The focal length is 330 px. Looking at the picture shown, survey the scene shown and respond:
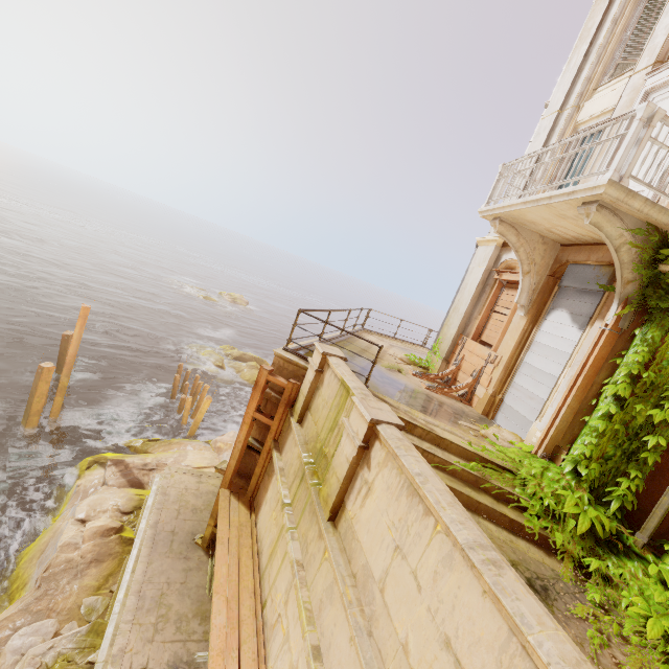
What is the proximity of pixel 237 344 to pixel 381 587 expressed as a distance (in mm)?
33652

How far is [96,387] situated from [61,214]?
79048 mm

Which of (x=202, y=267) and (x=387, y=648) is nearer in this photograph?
(x=387, y=648)

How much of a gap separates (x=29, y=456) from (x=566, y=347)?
1848 cm

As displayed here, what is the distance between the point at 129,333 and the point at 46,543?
21.5 metres

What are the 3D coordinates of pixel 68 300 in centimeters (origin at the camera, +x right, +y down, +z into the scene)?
(-2345, -299, 2948)

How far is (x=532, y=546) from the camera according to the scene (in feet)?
16.0

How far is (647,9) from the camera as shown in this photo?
7.90m

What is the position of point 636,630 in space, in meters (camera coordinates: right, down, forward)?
(3.60, 3.54, 3.99)

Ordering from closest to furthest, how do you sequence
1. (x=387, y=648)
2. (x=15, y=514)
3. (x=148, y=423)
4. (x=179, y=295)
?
(x=387, y=648), (x=15, y=514), (x=148, y=423), (x=179, y=295)

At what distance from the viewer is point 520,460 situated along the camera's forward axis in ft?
20.5

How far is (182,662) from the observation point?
582 centimetres

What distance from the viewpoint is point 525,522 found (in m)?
5.00

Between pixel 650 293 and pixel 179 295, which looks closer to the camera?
pixel 650 293

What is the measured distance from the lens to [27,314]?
24.3m

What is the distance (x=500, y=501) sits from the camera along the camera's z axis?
17.7 feet

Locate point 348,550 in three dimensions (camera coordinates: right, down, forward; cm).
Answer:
(16, 251, 389)

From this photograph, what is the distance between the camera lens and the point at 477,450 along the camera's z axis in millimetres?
5980

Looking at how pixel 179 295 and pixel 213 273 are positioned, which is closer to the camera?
pixel 179 295

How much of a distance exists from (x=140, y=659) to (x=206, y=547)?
2.35m

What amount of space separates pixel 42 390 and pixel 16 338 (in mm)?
11553

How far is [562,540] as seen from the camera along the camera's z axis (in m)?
4.95

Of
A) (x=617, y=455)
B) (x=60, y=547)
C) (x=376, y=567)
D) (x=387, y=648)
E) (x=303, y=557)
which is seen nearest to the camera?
(x=387, y=648)
